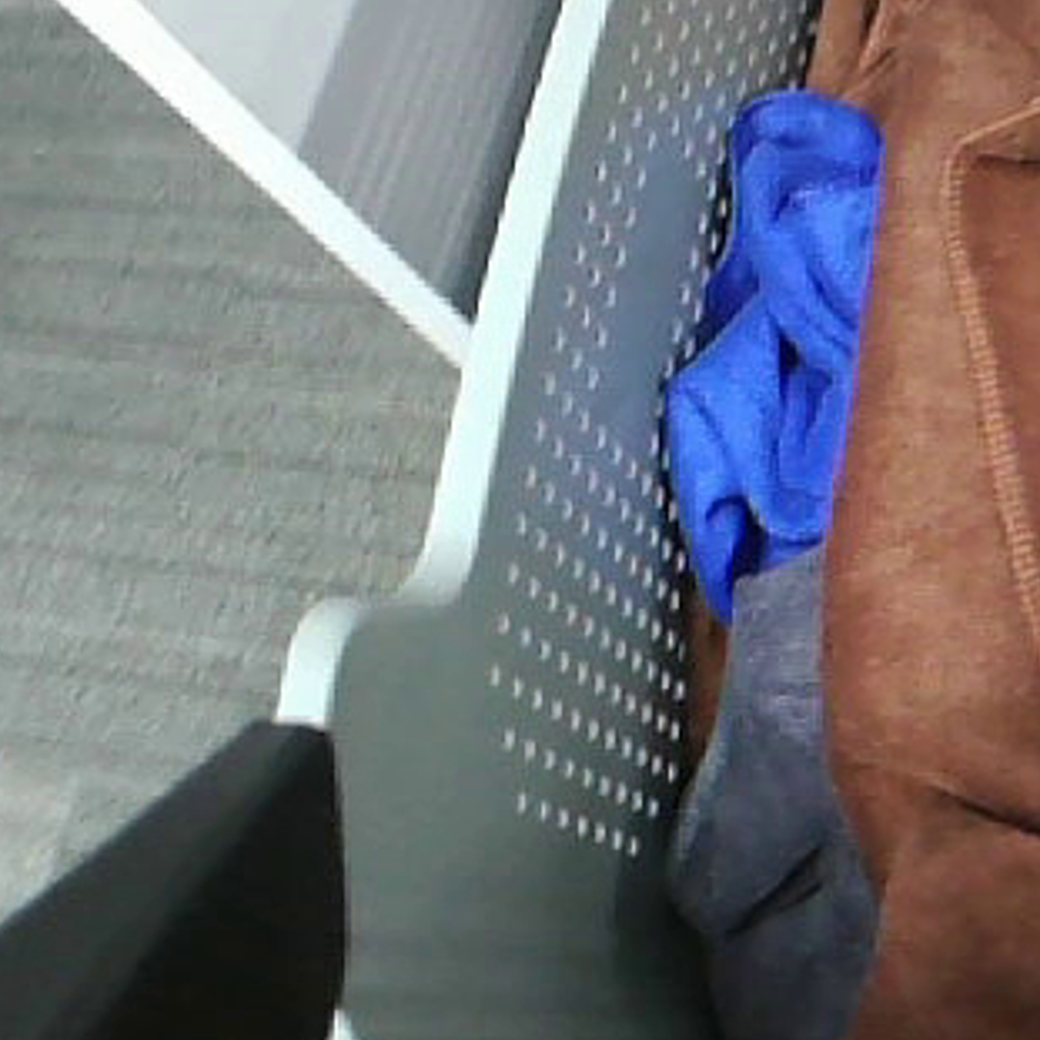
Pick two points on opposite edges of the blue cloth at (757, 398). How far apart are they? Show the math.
Real span ≈ 14.1 cm
Edge pixels: (722, 616), (808, 95)
Span in pixels = sqrt((808 - 722)^2 + (616 - 95)^2) = 528 px
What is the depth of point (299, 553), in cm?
132.6
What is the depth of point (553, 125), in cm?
35.3
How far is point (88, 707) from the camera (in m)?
1.321
